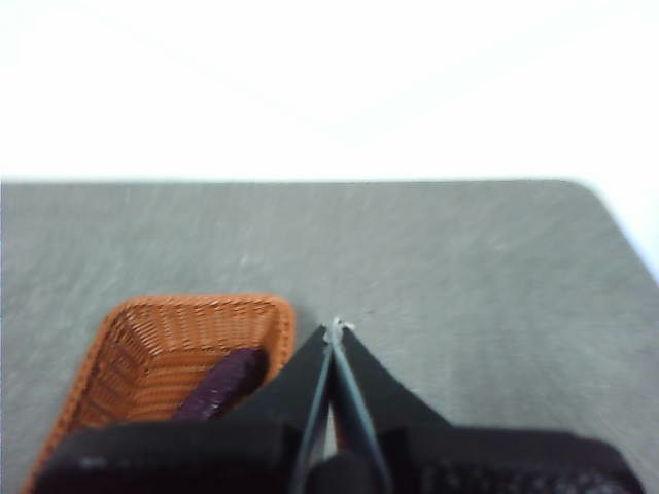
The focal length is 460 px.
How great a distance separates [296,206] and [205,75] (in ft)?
0.72

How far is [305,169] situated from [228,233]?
16.5cm

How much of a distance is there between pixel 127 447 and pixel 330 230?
615 millimetres

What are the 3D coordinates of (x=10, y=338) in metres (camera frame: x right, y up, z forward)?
(-0.367, -0.104, 0.523)

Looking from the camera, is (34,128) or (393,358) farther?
(34,128)

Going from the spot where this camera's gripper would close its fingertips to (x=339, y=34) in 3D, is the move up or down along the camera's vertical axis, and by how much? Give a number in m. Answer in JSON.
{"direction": "up", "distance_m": 0.294}

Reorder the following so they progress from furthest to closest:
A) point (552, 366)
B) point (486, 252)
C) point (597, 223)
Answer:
point (597, 223), point (486, 252), point (552, 366)

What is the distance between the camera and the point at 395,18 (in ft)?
1.89

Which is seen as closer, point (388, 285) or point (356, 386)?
point (356, 386)

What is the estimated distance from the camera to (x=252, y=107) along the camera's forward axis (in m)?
0.66

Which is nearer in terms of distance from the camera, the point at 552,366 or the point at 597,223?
the point at 552,366

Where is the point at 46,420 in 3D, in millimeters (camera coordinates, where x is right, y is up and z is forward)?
(-283, -170, 452)

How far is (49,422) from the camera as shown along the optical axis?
0.45 metres

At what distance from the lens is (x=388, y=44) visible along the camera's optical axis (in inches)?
23.58

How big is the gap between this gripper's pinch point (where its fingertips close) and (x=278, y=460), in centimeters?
7.9

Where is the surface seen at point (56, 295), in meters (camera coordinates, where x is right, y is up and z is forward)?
(-0.344, -0.062, 0.571)

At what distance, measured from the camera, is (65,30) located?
1.938 ft

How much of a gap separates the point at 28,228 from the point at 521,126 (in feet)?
2.37

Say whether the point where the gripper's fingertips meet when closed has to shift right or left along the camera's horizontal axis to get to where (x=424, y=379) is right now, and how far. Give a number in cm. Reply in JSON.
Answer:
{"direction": "right", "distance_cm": 9.2}

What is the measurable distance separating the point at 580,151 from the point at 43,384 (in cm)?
76.3

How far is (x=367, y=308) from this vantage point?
55.9 cm

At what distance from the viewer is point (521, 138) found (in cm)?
69.2

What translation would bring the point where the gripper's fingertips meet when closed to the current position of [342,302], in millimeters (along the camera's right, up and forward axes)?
(6, -43, 432)

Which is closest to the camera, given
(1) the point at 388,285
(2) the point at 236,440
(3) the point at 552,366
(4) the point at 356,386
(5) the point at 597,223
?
(2) the point at 236,440

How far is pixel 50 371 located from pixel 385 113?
1.711 ft

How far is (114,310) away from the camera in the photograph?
47.0 cm

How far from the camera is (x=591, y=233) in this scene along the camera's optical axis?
2.173ft
